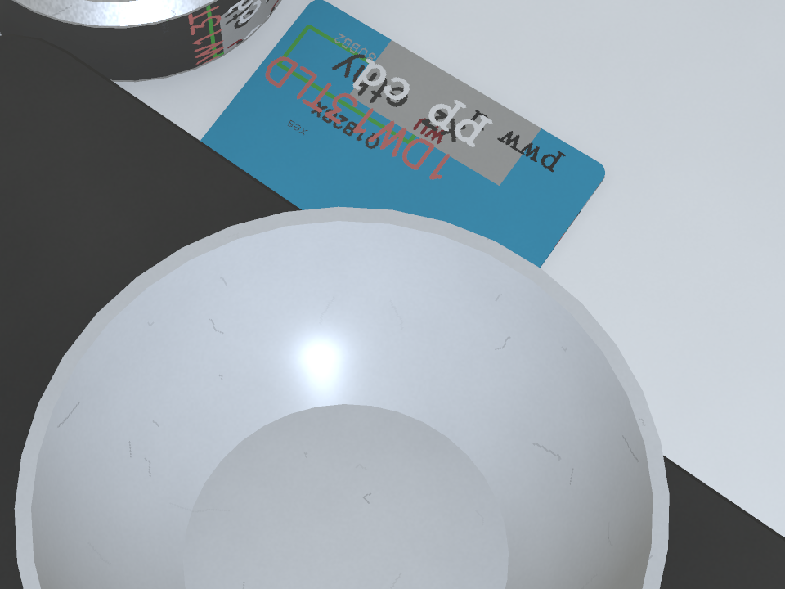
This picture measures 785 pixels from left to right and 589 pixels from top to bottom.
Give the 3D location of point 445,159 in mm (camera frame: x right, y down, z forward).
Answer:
(13, -32, 614)

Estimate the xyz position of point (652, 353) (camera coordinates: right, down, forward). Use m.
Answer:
(0.060, 0.014, 0.594)

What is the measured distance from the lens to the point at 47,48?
542mm

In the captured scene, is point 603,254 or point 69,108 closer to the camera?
point 69,108

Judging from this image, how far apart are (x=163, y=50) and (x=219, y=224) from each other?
94 mm

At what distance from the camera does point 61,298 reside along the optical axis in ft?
1.702

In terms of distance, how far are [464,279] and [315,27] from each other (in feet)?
0.511

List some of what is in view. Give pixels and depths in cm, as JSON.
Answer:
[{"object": "card", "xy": [398, 138], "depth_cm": 61.6}]

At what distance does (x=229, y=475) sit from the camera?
0.499m

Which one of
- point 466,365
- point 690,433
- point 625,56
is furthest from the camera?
point 625,56

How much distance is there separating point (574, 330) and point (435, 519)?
0.048 meters

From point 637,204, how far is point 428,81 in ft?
0.195

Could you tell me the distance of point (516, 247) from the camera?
604mm

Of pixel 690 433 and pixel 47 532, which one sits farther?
pixel 690 433

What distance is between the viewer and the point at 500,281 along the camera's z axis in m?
0.486

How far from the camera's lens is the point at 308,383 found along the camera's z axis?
503 millimetres

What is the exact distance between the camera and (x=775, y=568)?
0.495 meters

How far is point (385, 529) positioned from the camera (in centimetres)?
49.4
